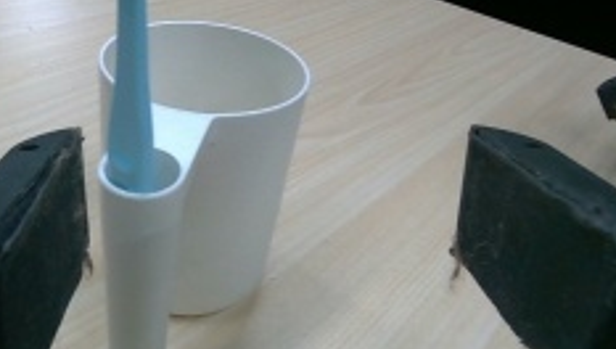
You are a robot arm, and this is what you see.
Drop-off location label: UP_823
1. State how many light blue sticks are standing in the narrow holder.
There is one light blue stick in the narrow holder.
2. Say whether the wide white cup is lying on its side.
No, the wide white cup is standing upright.
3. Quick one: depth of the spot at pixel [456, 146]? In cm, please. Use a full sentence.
From the lens, the spot at pixel [456, 146] is about 37.6cm away.
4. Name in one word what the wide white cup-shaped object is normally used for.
Holding
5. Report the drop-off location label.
The drop-off location label is UP_823.
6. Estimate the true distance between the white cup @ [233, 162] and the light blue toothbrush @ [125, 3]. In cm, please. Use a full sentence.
The straight-line distance between the white cup @ [233, 162] and the light blue toothbrush @ [125, 3] is 8.1cm.
